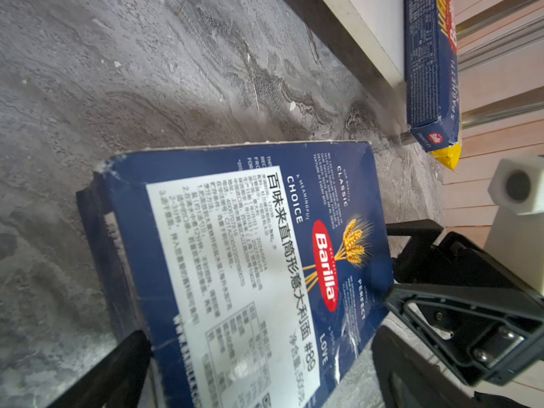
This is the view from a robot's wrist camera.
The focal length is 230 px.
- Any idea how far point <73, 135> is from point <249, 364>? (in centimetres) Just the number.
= 13.6
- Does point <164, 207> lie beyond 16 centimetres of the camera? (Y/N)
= N
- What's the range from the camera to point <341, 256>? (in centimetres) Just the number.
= 14.8
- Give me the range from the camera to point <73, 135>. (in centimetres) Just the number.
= 11.5
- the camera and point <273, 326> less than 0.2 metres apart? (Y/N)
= Y
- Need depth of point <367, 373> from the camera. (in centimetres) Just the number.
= 29.6
